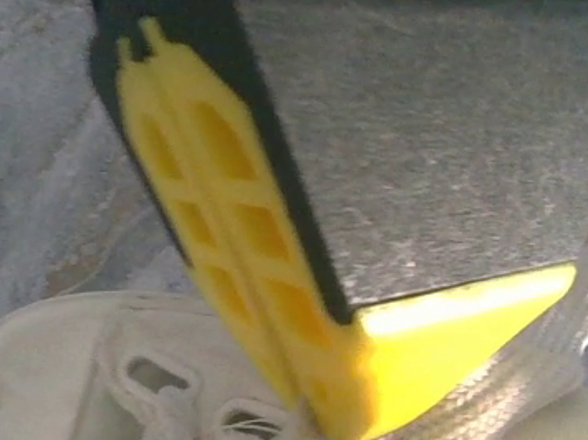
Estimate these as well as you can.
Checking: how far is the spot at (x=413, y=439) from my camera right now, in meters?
Roughly 0.10 meters from the viewpoint.
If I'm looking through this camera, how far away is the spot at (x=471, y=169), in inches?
3 inches or so.
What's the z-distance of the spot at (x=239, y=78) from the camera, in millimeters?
Close to 63 millimeters.
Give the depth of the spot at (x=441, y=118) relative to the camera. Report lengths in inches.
Somewhere near 3 inches.
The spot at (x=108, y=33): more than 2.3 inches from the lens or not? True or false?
True
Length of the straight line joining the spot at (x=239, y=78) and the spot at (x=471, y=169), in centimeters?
Looks like 3 centimeters.
